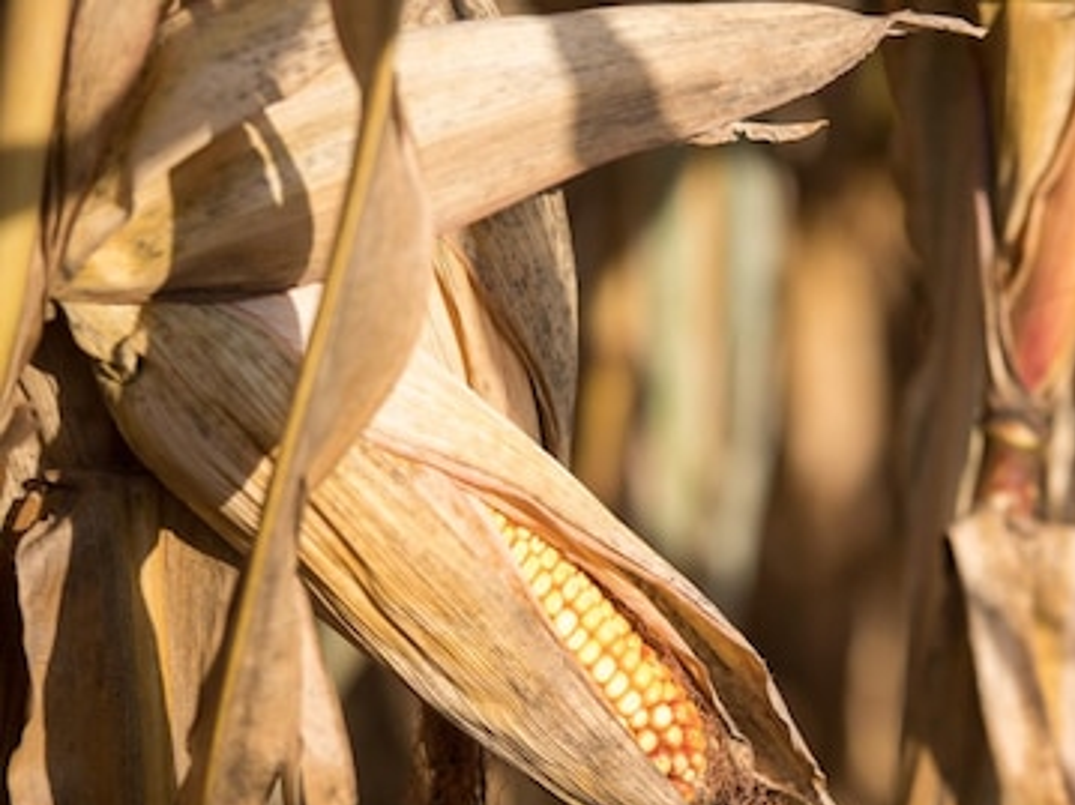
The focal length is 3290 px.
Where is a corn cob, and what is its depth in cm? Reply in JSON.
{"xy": [615, 656], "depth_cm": 83.1}
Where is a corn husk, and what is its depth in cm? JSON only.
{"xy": [444, 558], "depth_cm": 80.8}
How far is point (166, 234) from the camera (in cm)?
79.5
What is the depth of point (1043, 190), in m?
0.98
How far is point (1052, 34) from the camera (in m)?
0.96
